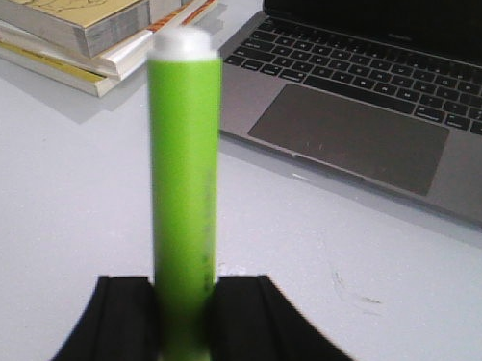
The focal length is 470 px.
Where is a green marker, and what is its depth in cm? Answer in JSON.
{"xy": [184, 65], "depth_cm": 8.4}
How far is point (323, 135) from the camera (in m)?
0.382
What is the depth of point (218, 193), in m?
0.353
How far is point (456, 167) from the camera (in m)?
0.352
